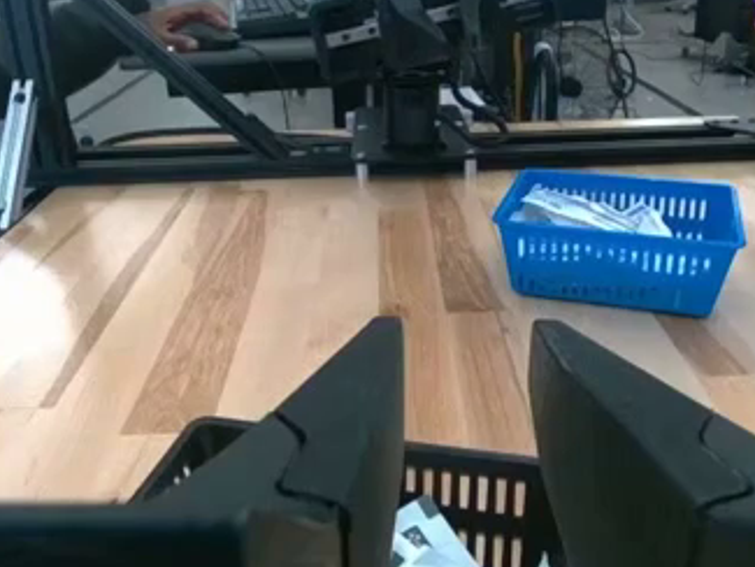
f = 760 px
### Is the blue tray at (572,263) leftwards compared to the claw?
no

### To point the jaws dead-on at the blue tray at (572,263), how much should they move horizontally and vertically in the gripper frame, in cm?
The gripper should go 9.6 cm right and 13.6 cm down.

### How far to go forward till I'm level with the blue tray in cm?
Roughly 34.1 cm ahead of the tips.

